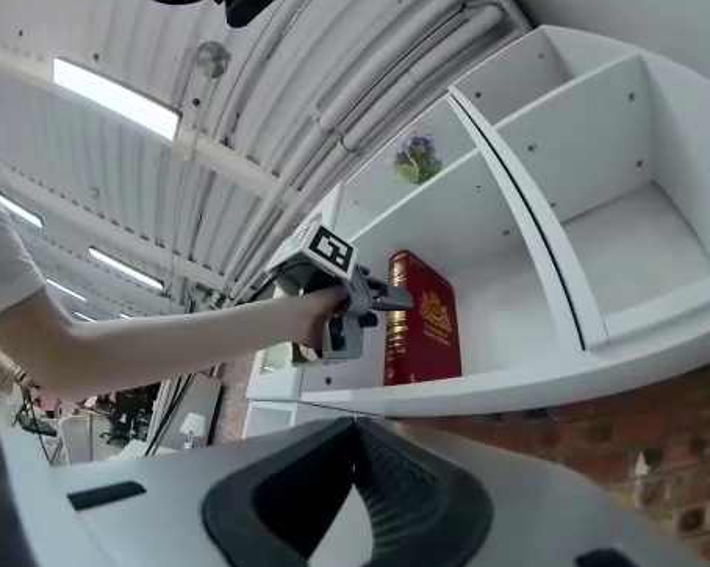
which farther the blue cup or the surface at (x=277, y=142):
Not in view.
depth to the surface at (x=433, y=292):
0.46m.
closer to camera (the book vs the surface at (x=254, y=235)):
The book.
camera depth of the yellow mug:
No yellow mug in view.
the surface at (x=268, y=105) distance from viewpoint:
1.36m.
